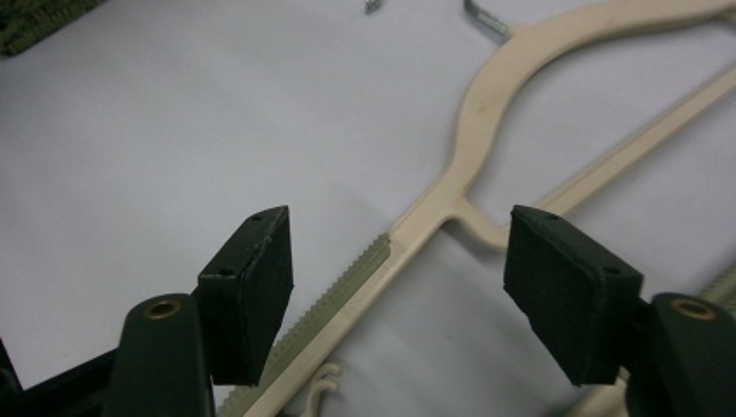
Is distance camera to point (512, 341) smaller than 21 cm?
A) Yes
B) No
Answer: A) Yes
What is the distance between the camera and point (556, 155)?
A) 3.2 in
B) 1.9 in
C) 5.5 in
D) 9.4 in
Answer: C) 5.5 in
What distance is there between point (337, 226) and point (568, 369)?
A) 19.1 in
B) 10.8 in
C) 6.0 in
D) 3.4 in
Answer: D) 3.4 in
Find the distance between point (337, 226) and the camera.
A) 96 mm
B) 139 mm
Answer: B) 139 mm
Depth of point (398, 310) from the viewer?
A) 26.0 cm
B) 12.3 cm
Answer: B) 12.3 cm
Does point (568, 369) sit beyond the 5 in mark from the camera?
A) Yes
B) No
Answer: B) No
